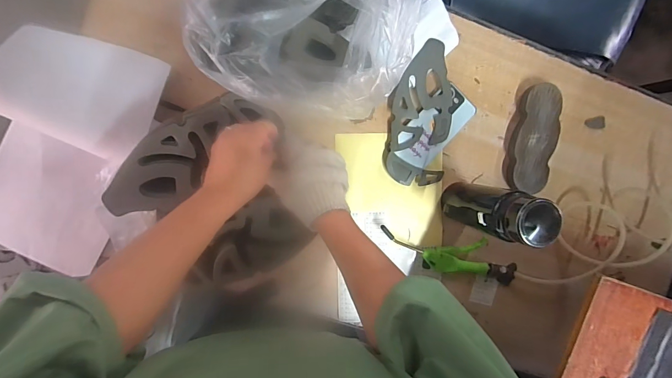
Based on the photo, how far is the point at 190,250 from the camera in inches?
14.17

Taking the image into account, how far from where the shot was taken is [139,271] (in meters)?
0.33

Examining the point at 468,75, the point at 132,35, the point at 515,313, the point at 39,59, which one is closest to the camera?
the point at 39,59

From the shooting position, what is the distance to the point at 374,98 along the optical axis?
0.44 m

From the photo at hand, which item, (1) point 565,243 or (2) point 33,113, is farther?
(1) point 565,243

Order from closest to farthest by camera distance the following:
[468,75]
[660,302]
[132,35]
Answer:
[660,302] < [132,35] < [468,75]

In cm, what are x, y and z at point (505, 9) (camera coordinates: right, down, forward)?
(42.0, -44.4, 84.9)

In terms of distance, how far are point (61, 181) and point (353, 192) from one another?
1.615 ft

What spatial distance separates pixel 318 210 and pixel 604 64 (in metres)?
1.00

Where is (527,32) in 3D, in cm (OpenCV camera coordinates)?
(48.6, -39.8, 87.3)

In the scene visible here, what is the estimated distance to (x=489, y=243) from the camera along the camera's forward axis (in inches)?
26.51

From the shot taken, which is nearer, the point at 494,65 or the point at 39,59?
the point at 39,59

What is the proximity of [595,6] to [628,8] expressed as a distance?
0.11 metres

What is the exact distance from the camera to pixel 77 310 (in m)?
0.27

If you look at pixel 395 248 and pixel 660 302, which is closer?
pixel 660 302

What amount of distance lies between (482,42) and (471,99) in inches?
4.19

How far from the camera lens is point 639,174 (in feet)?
2.35

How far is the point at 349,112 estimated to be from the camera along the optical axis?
441 millimetres

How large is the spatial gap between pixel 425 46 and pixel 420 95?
83 millimetres

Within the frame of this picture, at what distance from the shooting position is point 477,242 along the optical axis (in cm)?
64.0

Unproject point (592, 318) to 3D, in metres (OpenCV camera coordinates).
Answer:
(0.314, 0.158, 0.421)

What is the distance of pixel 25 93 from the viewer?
495 mm

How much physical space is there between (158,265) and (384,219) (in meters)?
0.41
